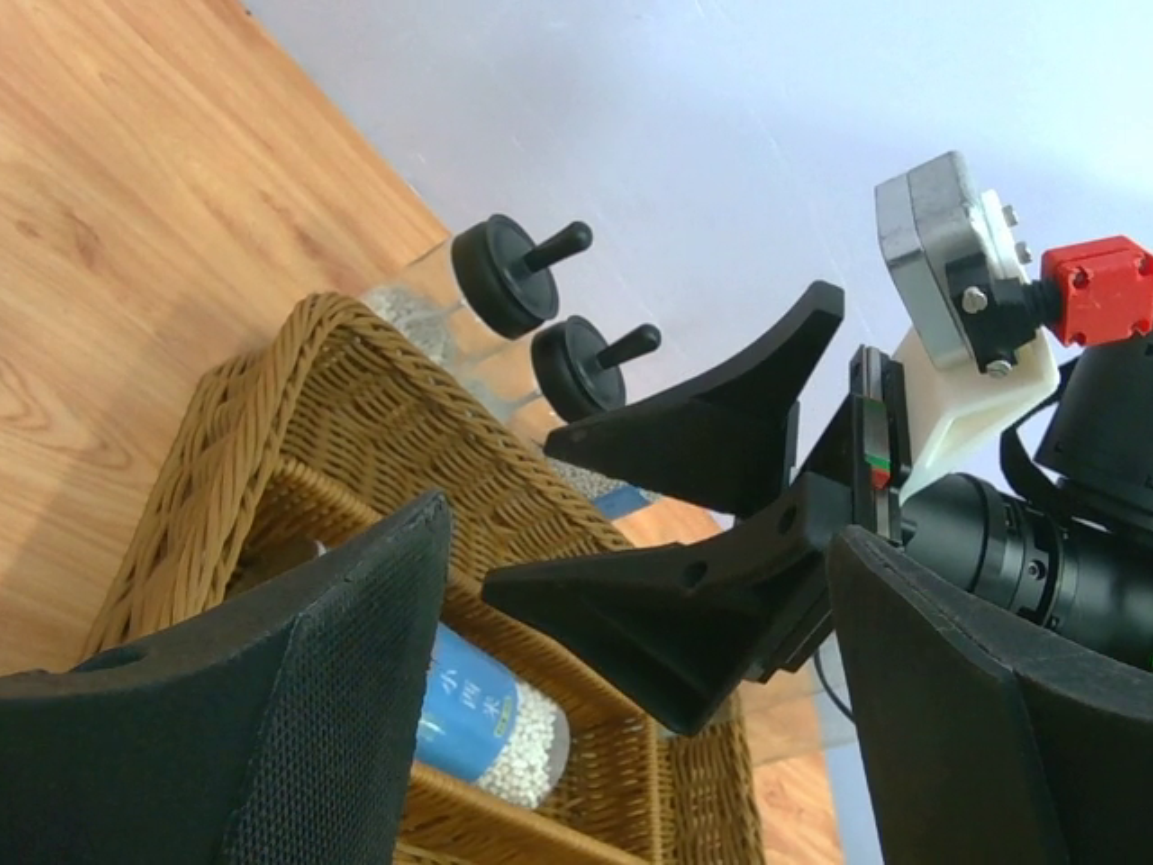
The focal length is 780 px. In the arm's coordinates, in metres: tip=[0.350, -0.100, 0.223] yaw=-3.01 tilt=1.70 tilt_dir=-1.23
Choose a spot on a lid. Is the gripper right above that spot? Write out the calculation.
Lid: pixel (501, 262)
Spot straight below the gripper: (13, 825)
Gap right in the image: about 0.005 m
Gap up in the image: about 0.258 m
Image right, in the arm's axes = (cos(yaw), sin(yaw)) = (cos(-3.01), sin(-3.01)) = (-0.991, -0.131)
Image up, in the arm's axes = (-sin(yaw), cos(yaw)) = (0.131, -0.991)
Move = gap right * image right + gap up * image up = 0.005 * (-0.991, -0.131) + 0.258 * (0.131, -0.991) = (0.029, -0.256) m
Goal = tip + move = (0.350, -0.100) + (0.029, -0.256) = (0.379, -0.356) m
Length of the move = sqrt(0.029^2 + (-0.256)^2) = 0.258 m
Lined up (within 0.02 m)? 0.258 >= 0.02, so no
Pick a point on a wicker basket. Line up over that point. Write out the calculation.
Wicker basket: pixel (332, 427)
Spot straight below the gripper: (13, 825)
Gap right in the image: about 0.013 m
Gap up in the image: about 0.197 m
Image right, in the arm's axes = (cos(yaw), sin(yaw)) = (cos(-3.01), sin(-3.01)) = (-0.991, -0.131)
Image up, in the arm's axes = (-sin(yaw), cos(yaw)) = (0.131, -0.991)
Move = gap right * image right + gap up * image up = 0.013 * (-0.991, -0.131) + 0.197 * (0.131, -0.991) = (0.013, -0.197) m
Goal = tip + move = (0.350, -0.100) + (0.013, -0.197) = (0.363, -0.297) m
Length of the move = sqrt(0.013^2 + (-0.197)^2) = 0.197 m
Already lined up (within 0.02 m)? 0.197 >= 0.02, so no
